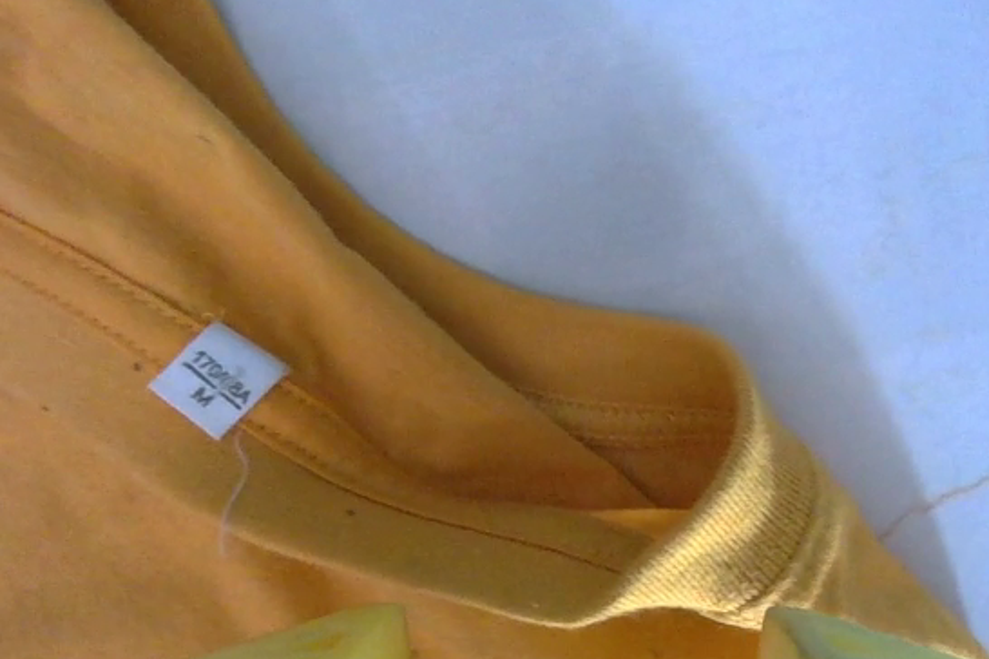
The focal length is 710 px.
To grasp the white label @ 220,375, what opening width is needed in cm? Tell me briefly.
Answer: Width-wise, the white label @ 220,375 comes in at 1.8cm.
What's the camera's distance to the yellow cloth @ 573,486 in cm? Tell me briefly.
Answer: Seen from the camera, the yellow cloth @ 573,486 lies at a depth of 12.9cm.
